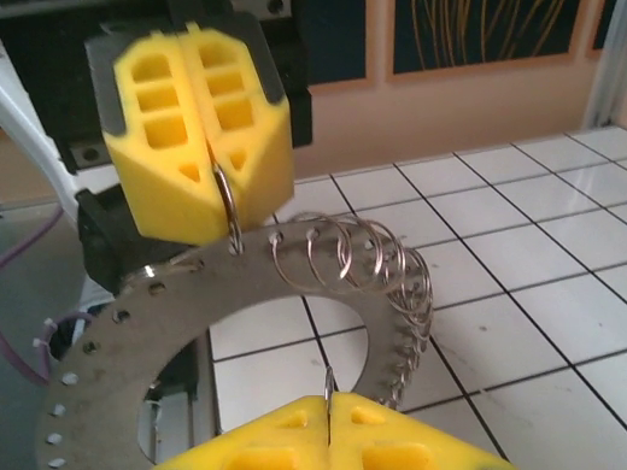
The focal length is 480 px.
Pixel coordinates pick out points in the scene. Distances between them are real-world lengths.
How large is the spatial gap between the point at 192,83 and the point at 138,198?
0.036 m

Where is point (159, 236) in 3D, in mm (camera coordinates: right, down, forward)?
(-45, 1, 139)

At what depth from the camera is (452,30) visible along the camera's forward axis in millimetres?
718

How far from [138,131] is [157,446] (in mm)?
316

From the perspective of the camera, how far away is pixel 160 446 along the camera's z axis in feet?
1.197

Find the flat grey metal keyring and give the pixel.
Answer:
(95, 363)

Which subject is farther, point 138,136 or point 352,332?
point 352,332

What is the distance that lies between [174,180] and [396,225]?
1.614ft

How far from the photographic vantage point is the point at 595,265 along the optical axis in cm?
50.5

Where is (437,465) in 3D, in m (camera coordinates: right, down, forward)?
(0.017, 0.032, 0.065)

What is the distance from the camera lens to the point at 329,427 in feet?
0.246

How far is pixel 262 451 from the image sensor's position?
0.228 feet

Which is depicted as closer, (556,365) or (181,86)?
(181,86)

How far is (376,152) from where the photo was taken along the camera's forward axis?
781 mm

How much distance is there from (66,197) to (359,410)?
37.0cm

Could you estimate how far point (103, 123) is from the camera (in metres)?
0.126

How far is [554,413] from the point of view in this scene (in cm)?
36.5

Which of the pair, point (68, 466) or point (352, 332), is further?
point (352, 332)
